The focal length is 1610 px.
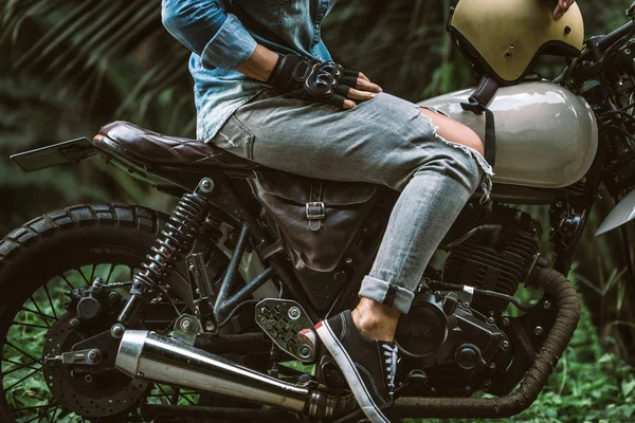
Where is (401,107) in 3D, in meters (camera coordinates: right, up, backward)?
(0.26, 0.32, -4.95)

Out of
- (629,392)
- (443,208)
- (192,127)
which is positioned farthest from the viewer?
(192,127)

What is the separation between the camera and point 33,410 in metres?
5.86

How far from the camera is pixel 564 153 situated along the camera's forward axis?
17.2 ft

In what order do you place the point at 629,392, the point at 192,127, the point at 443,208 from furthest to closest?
the point at 192,127, the point at 629,392, the point at 443,208

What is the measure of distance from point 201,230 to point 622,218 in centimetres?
138

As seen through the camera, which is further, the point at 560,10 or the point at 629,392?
the point at 629,392

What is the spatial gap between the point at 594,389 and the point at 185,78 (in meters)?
3.14

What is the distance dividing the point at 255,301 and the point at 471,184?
34.4 inches

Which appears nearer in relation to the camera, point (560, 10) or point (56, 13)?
point (560, 10)

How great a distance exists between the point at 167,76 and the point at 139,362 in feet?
14.3

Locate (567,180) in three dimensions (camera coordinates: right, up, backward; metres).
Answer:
(0.83, 0.10, -5.35)

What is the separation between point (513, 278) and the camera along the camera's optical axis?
216 inches

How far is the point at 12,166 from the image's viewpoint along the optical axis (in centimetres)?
976

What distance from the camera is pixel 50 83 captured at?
967cm

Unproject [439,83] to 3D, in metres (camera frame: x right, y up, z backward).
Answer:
(0.66, 0.69, -8.62)

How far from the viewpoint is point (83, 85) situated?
9883 millimetres

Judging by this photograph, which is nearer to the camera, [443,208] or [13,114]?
[443,208]

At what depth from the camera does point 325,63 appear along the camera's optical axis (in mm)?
4883

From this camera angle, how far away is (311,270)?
5.18 m

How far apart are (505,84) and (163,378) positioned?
1.54 metres

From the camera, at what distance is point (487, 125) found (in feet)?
17.1

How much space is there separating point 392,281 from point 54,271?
4.37 feet
